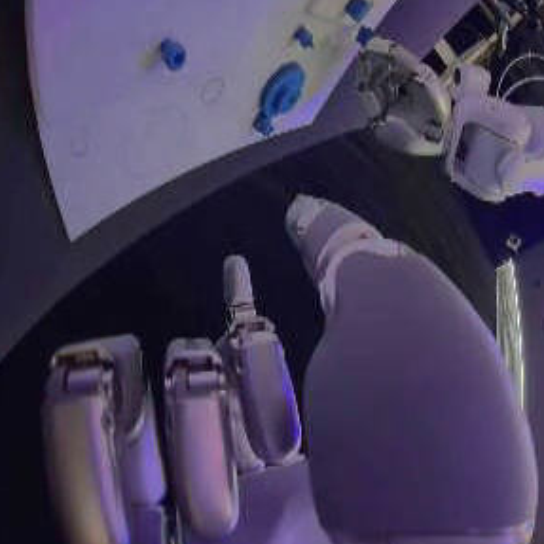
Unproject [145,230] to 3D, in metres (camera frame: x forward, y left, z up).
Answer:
(0.315, 0.165, 0.046)

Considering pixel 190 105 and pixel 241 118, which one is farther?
pixel 241 118

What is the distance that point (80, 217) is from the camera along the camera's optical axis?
0.622 ft

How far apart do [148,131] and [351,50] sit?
0.285 metres

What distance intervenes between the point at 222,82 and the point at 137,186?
0.362 feet

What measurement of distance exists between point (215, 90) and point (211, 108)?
0.020 m

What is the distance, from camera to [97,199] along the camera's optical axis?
19.6 centimetres

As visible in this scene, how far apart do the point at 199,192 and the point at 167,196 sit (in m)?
0.061

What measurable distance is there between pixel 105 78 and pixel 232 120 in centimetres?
16.0

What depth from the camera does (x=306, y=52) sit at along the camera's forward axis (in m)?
0.255

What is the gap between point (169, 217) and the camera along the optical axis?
34.1cm

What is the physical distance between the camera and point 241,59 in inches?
8.11

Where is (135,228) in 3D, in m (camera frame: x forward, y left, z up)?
(0.298, 0.170, 0.046)

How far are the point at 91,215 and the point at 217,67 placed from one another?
0.147 meters

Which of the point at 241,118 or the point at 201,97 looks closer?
the point at 201,97

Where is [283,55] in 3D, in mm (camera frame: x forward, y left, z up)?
(239, -7, 182)

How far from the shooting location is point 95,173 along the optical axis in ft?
0.572

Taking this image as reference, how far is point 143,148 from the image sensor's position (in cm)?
20.1

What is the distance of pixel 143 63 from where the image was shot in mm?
140

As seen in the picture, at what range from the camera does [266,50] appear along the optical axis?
0.216m
